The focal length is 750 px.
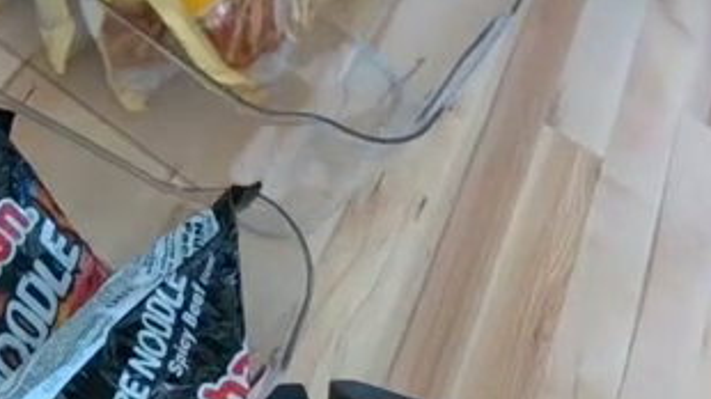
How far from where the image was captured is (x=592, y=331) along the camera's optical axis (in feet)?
1.38

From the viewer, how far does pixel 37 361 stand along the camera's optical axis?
0.20 meters

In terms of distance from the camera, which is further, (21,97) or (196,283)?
(21,97)

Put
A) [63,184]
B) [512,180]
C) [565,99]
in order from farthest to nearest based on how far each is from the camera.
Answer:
[565,99]
[512,180]
[63,184]

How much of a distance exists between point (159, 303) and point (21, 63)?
216 millimetres

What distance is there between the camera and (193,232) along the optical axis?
0.683 feet

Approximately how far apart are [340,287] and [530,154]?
0.17 metres

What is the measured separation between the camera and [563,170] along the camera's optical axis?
474 mm

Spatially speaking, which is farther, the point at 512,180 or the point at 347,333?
the point at 512,180

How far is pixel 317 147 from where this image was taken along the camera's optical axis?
1.342 ft

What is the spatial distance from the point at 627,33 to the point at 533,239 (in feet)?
0.69

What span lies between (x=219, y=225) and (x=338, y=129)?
223mm

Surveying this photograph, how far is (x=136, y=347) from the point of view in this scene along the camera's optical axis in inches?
7.85

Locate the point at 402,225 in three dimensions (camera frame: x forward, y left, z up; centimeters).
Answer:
(40.5, -2.3, -1.5)

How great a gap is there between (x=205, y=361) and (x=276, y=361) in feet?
0.45

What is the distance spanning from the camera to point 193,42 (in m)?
0.32

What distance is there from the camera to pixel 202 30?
12.71 inches

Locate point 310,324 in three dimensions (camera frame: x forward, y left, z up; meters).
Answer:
(0.354, 0.022, -0.060)

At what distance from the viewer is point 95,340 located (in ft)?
0.65

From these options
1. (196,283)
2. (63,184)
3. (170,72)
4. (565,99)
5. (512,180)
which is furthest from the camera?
(565,99)

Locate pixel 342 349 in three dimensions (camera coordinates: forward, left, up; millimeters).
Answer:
(353, 7, -72)

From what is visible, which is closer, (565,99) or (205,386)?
(205,386)

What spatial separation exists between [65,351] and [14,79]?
20.5 cm
